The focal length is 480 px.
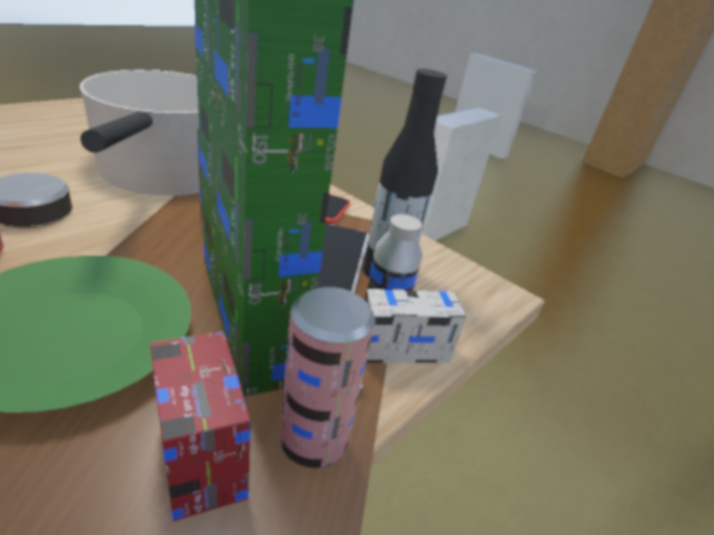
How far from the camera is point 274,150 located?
0.942 feet

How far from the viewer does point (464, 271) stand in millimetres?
618

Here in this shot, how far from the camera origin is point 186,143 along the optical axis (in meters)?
0.638

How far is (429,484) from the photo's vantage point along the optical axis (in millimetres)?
1024

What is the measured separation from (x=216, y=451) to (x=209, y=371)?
50mm

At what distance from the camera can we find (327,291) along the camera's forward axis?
313 millimetres

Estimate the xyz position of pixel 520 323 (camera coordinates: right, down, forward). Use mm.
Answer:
(188, 64, 549)

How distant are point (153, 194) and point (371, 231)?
323 millimetres

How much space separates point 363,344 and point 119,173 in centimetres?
51.4

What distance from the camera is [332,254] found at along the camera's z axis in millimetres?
589

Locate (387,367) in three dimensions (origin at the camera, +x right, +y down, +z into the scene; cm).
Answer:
(3.0, 9.5, 45.3)

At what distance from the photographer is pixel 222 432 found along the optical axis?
274 mm

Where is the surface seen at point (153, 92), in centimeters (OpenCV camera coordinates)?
(-31.9, -27.5, 76.6)

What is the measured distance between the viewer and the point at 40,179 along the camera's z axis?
1.911ft

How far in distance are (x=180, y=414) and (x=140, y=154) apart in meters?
0.461

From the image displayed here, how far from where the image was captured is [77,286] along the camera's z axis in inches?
18.58

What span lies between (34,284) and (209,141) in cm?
22.5
